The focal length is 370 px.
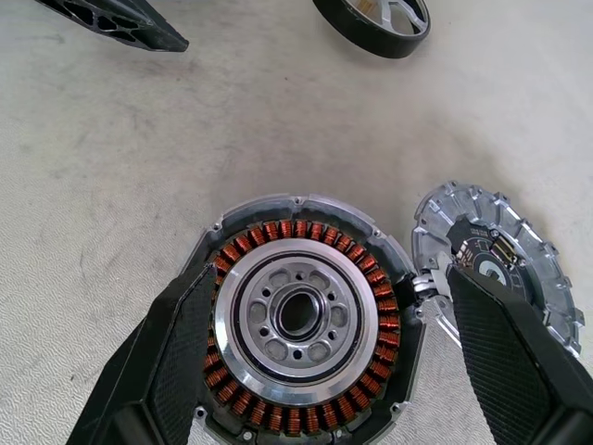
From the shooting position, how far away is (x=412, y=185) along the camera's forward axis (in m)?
0.19

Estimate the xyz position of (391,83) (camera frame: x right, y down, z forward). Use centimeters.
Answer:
(6.0, -8.1, 21.9)

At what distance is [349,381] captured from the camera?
120mm

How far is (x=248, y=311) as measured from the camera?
12.6 centimetres

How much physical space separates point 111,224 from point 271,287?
7.6cm

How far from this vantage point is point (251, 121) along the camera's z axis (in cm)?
18.8

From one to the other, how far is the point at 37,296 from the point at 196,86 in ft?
0.40

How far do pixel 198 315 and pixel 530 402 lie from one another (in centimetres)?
7.0

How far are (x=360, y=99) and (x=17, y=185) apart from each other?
0.17 m

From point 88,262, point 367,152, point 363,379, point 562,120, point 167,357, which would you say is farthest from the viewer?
point 562,120

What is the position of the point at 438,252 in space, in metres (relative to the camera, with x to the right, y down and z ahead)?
(0.056, 0.013, 0.140)

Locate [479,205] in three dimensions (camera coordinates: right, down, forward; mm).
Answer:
(87, -6, 168)

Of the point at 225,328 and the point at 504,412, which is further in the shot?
the point at 225,328

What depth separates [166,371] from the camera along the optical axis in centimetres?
6.7

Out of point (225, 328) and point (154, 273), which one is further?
point (154, 273)

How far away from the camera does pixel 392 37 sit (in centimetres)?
21.0

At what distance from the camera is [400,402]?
12.2cm

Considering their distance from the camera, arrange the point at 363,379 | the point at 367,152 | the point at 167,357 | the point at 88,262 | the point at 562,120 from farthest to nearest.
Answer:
the point at 562,120, the point at 367,152, the point at 88,262, the point at 363,379, the point at 167,357

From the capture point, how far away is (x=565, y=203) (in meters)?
0.20

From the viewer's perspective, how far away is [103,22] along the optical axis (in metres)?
0.16

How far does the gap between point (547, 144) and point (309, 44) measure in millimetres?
155

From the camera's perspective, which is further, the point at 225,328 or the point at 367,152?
the point at 367,152

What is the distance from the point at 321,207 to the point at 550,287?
111 millimetres
